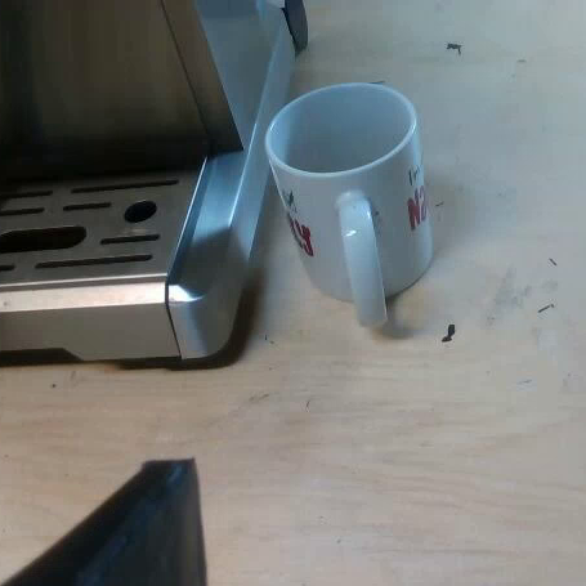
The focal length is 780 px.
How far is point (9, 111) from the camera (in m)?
0.470
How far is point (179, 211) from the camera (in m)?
0.446
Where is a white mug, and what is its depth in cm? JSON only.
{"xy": [353, 206], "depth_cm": 38.9}
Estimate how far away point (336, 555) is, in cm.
35.7
